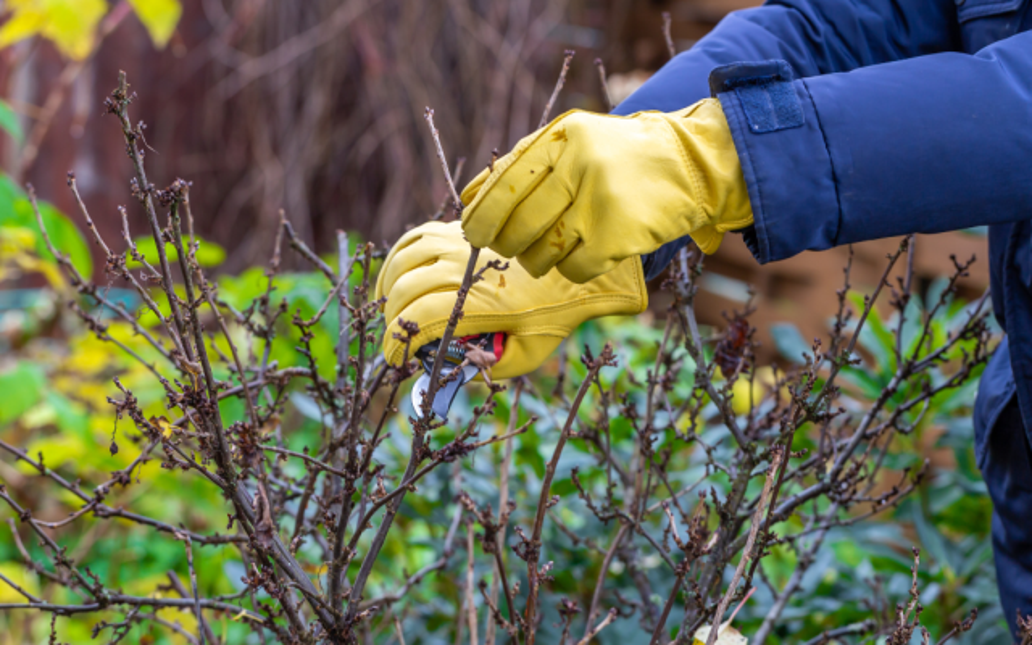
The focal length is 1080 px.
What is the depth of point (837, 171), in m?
0.711
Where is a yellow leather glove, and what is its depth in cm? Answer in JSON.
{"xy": [608, 189], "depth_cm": 70.3}
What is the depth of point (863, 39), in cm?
97.7
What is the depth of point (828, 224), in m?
0.721
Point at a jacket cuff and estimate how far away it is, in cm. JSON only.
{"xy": [779, 158], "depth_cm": 71.0}
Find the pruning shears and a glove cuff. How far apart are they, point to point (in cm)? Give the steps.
Pruning shears: at (450, 368), depth ≈ 82.0 cm
Glove cuff: at (713, 173), depth ≈ 72.5 cm
Offset in the image plane ≈ 22.7 cm
Depth offset = 82.0 - 72.5 = 9.5 cm
Straight-line distance = sqrt(offset in the image plane^2 + depth offset^2) = sqrt(22.7^2 + 9.5^2) = 24.6 cm
